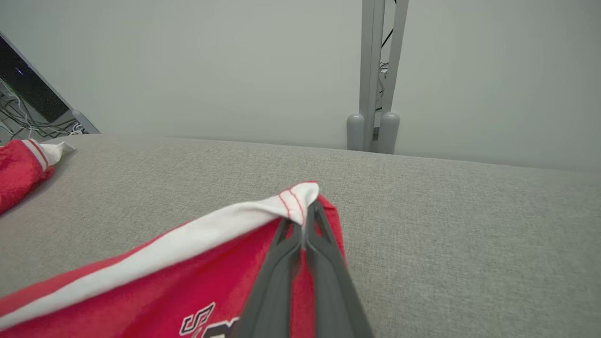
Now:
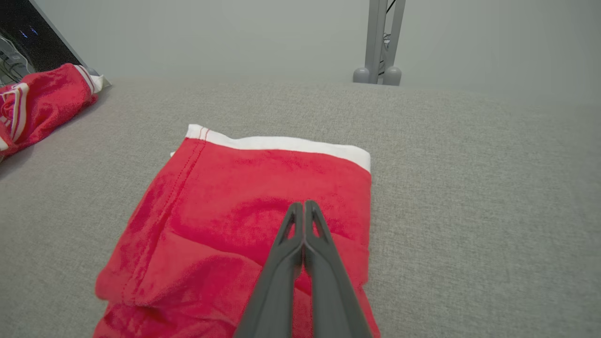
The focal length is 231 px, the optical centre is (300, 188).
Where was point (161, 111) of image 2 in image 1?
[112, 198]
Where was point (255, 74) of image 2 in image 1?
[242, 119]
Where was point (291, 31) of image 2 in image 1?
[278, 77]
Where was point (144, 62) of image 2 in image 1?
[129, 105]
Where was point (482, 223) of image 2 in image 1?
out of view
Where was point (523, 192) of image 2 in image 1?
out of view
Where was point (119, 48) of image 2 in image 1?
[104, 92]
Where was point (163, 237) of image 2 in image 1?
out of view
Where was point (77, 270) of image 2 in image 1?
out of view
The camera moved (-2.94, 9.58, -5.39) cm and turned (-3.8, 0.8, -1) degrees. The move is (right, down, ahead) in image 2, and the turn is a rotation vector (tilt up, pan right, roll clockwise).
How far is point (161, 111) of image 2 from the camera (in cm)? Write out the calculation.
In image 1: (112, 198)
Lens distortion: small
With the camera's turn undone = (112, 198) rotated by (3.8, -0.8, 1) degrees = (107, 179)
Disparity in y = 179 - 111 = 68 px
Pixels from centre = 179 - 188 = -9 px
Depth = (focal length × move down - pixels from centre × move ahead) / disparity = (231 × 9.58 - (-9) × (-5.39)) / 68 = (2212.98 - 48.51) / 68 = 2164.47 / 68 = 31.8 cm
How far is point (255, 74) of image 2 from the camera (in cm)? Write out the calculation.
In image 1: (242, 119)
Lens distortion: small
With the camera's turn undone = (242, 119) rotated by (3.8, -0.8, 1) degrees = (239, 101)
Disparity in y = 101 - 74 = 27 px
Pixels from centre = 101 - 188 = -87 px
Depth = (focal length × move down - pixels from centre × move ahead) / disparity = (231 × 9.58 - (-87) × (-5.39)) / 27 = (2212.98 - 468.93) / 27 = 1744.05 / 27 = 64.6 cm
